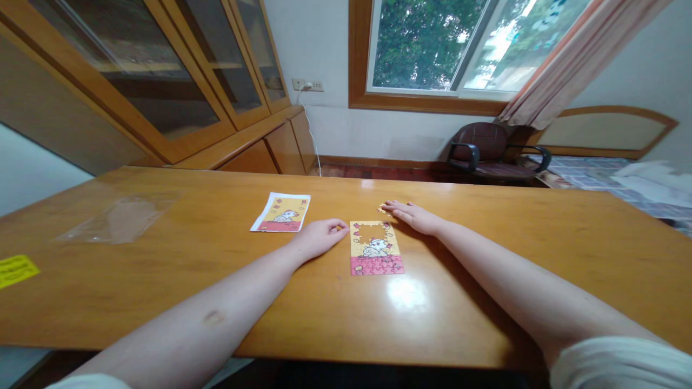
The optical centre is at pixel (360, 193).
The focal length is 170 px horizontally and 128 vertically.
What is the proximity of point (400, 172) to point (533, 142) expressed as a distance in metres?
1.179

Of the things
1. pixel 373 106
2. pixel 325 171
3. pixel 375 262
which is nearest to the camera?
pixel 375 262

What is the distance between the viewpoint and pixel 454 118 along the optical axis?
1572mm

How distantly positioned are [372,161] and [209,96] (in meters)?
1.518

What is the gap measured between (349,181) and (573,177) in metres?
1.703

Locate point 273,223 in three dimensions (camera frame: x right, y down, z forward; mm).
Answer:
(-204, 93, 399)

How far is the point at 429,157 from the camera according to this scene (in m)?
1.885

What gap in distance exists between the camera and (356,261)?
335mm

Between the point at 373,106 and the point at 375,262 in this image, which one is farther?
the point at 373,106

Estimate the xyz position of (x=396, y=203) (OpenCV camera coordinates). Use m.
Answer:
(0.100, 0.033, 0.465)

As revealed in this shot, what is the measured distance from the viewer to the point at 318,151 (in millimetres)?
1706

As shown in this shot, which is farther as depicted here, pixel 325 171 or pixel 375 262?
pixel 325 171

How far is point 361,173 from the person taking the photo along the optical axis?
189.8cm

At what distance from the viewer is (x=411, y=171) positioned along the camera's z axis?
1.911 meters

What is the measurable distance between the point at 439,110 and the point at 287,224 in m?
1.768

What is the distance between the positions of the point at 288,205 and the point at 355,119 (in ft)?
4.759

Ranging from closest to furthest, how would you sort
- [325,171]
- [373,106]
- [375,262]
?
[375,262] < [373,106] < [325,171]

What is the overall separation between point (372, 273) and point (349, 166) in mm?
1752

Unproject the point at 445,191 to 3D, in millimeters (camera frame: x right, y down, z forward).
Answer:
(276, -13, 543)

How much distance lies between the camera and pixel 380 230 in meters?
0.398

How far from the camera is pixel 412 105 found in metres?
1.424

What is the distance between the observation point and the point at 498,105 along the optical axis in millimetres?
1418
